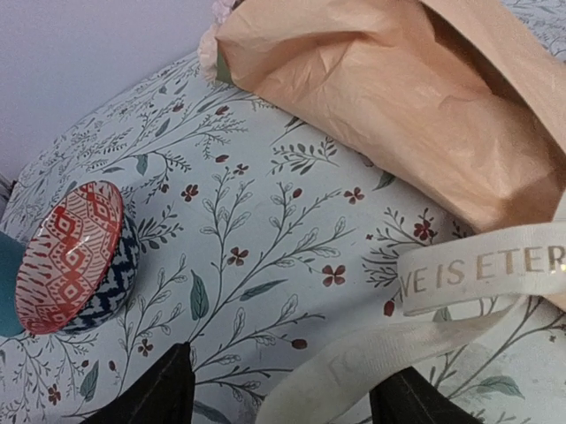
Pulling the peach-tan paper located at 451,101 to centre it in the picture: is the leading edge its right or left side? left
Which side of centre, right or left, is the only one the part of the small red patterned dish located at 69,252 is present in? left
Where, left or right, would the peach-tan paper located at 451,101 be in a top-bottom flipped copy of the picture? right
